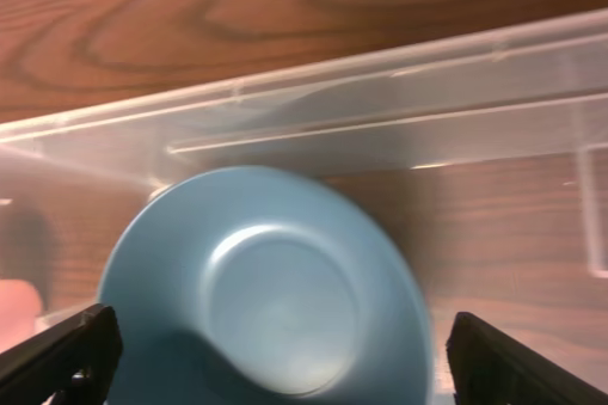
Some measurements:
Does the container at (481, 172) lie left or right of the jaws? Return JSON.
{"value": "right"}
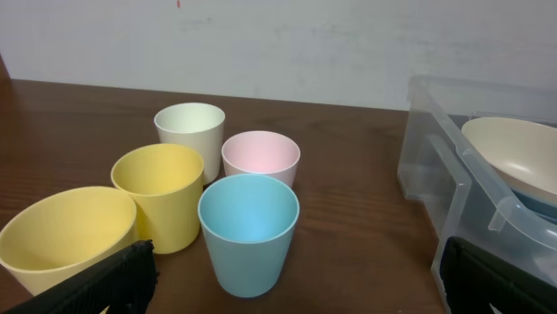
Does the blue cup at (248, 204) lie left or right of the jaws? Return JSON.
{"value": "left"}
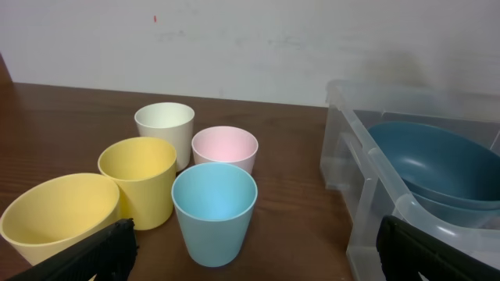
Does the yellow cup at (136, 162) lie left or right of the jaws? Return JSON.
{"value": "left"}
